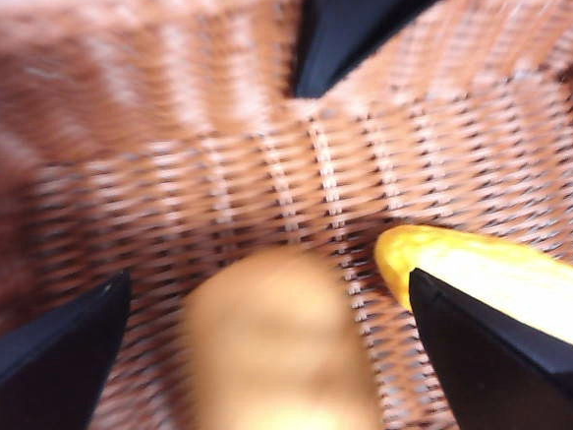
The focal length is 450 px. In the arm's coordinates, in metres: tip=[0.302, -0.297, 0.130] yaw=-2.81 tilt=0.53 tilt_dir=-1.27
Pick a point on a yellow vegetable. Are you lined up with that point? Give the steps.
Yellow vegetable: at (481, 273)
Going straight down, the gripper lands at: (271, 283)
Gap right in the picture ≈ 0.077 m
Gap up in the picture ≈ 0.003 m
Picture right, in the arm's axes = (cos(yaw), sin(yaw)) = (cos(-2.81), sin(-2.81)) = (-0.946, -0.326)
Picture up, in the arm's axes = (-sin(yaw), cos(yaw)) = (0.326, -0.946)
Move = gap right × picture right + gap up × picture up = 0.077 × (-0.946, -0.326) + 0.003 × (0.326, -0.946) = (-0.072, -0.028) m
Target = tip + move = (0.302, -0.297) + (-0.072, -0.028) = (0.230, -0.325) m
Length of the move = √((-0.072)² + (-0.028)²) = 0.077 m
Lined up (within 0.02 m)? 0.077 ≥ 0.02, so no
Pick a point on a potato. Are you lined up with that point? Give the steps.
Potato: at (279, 352)
Going straight down, the gripper lands at: (271, 283)
Gap right in the picture ≈ 0.002 m
Gap up in the picture ≈ -0.020 m
Picture right, in the arm's axes = (cos(yaw), sin(yaw)) = (cos(-2.81), sin(-2.81)) = (-0.946, -0.326)
Picture up, in the arm's axes = (-sin(yaw), cos(yaw)) = (0.326, -0.946)
Move = gap right × picture right + gap up × picture up = 0.002 × (-0.946, -0.326) + (-0.020) × (0.326, -0.946) = (-0.008, 0.018) m
Target = tip + move = (0.302, -0.297) + (-0.008, 0.018) = (0.294, -0.279) m
Length of the move = √((-0.008)² + 0.018²) = 0.01970 m
Lined up (within 0.02 m)? 0.01970 < 0.02, so yes
